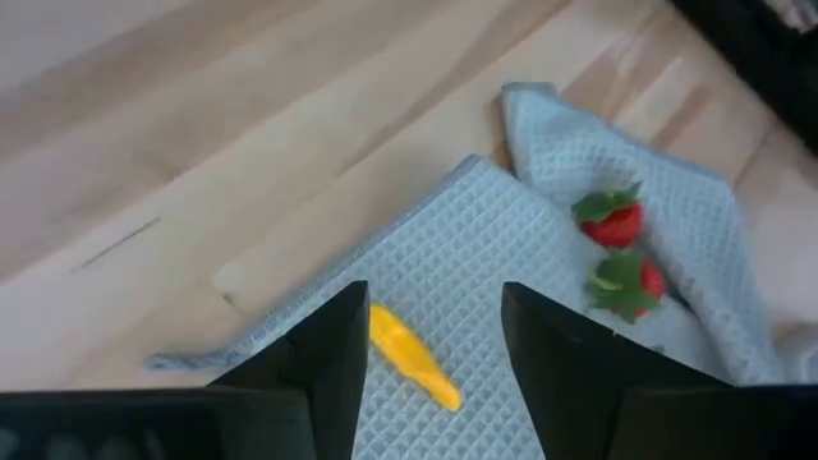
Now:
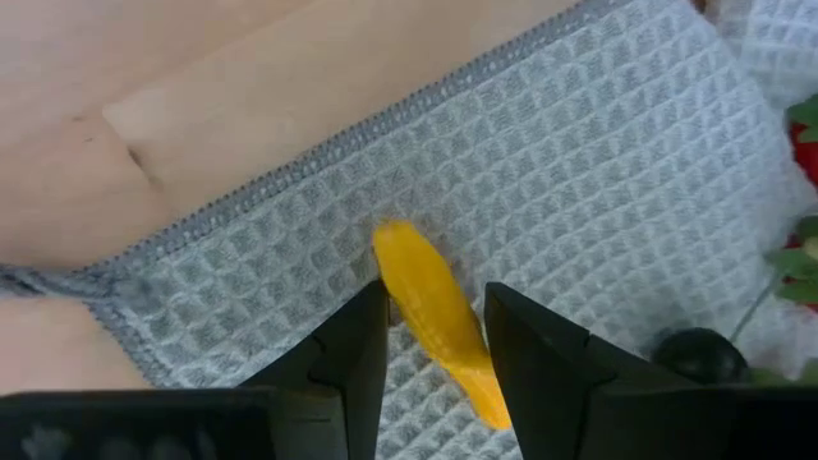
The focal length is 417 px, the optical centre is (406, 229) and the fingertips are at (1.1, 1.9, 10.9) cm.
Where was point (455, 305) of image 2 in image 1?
[413, 342]
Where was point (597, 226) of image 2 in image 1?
[484, 287]
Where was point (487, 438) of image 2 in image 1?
[448, 424]
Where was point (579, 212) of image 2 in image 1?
[473, 281]
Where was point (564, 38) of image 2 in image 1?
[439, 196]
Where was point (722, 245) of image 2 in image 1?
[556, 285]
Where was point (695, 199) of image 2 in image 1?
[532, 262]
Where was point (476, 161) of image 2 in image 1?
[409, 264]
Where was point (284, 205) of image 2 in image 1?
[313, 303]
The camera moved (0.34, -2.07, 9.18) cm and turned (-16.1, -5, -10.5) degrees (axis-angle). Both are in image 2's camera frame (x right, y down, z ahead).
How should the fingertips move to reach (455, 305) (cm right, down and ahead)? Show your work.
In image 1: (413, 342)
Lens distortion: small
Corrected for the turn = (413, 342) rotated by (16.1, 5, 10.5) degrees = (439, 226)
Disparity in y = 226 − 305 = -79 px
Pixels from centre = 226 − 229 = -3 px
Depth = (focal length × move down − pixels from centre × move ahead) ÷ disparity = (417 × (-2.07) − (-3) × 9.18) ÷ (-79) = (-863.19 − (-27.54)) ÷ (-79) = -835.65 ÷ (-79) = 10.6 cm
Right of the camera = (x − centre x) × depth ÷ focal length = (455 − 406) × 10.6 ÷ 417 = 1.2 cm
Down from the camera = (y − centre y) × depth ÷ focal length = (305 − 229) × 10.6 ÷ 417 = 1.9 cm
Offset = (right, down, depth) − fingertips = (1.2, 1.9, 10.6) − (1.1, 1.9, 10.9) = (0.1, 0.0, -0.3) cm
Between the fingers? yes
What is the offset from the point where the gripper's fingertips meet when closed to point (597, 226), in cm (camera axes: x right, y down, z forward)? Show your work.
In image 1: (484, 287)
Lens distortion: small
Corrected for the turn = (484, 287) rotated by (16.1, 5, 10.5) degrees = (521, 187)
Disparity in x = 521 − 597 = -76 px
Pixels from centre = 521 − 406 = 115 px
Depth = (focal length × move right − pixels from centre × move ahead) ÷ disparity = (417 × 0.34 − 115 × 9.18) ÷ (-76) = (141.78 − 1055.7) ÷ (-76) = -913.92 ÷ (-76) = 12.0 cm
Right of the camera = (x − centre x) × depth ÷ focal length = (597 − 406) × 12.0 ÷ 417 = 5.5 cm
Down from the camera = (y − centre y) × depth ÷ focal length = (226 − 229) × 12.0 ÷ 417 = -0.1 cm
Offset = (right, down, depth) − fingertips = (5.5, -0.1, 12.0) − (1.1, 1.9, 10.9) = (4.4, -2.0, 1.1) cm
Between the fingers? no
